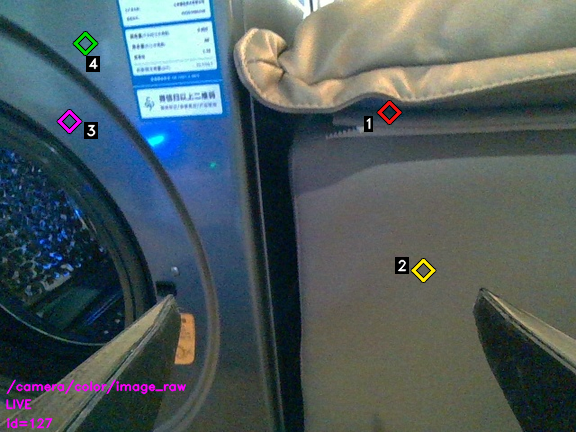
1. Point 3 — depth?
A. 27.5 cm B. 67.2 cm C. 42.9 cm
A.
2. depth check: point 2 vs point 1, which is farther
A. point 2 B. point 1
A.
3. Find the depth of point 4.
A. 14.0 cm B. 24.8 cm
B.
